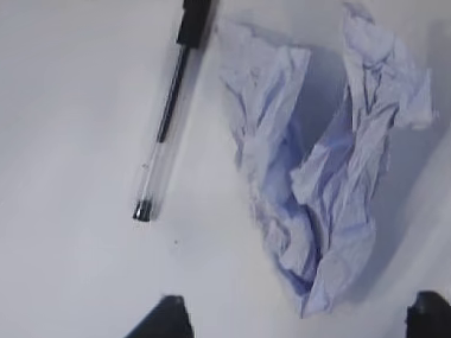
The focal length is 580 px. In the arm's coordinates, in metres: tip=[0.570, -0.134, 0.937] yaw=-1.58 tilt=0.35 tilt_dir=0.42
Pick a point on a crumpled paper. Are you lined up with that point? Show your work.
Crumpled paper: at (322, 182)
Where the gripper would land: (330, 223)
Gap right in the picture: about -0.003 m
Gap up in the picture: about 0.017 m
Picture right, in the arm's axes = (cos(yaw), sin(yaw)) = (cos(-1.58), sin(-1.58)) = (-0.009, -1.000)
Picture up, in the arm's axes = (-sin(yaw), cos(yaw)) = (1.000, -0.009)
Move = gap right * picture right + gap up * picture up = -0.003 * (-0.009, -1.000) + 0.017 * (1.000, -0.009) = (0.017, 0.003) m
New position = tip + move = (0.570, -0.134) + (0.017, 0.003) = (0.587, -0.131) m
Length of the move = sqrt(0.017^2 + 0.003^2) = 0.017 m
Lined up (within 0.02 m)? 0.017 < 0.02, so yes
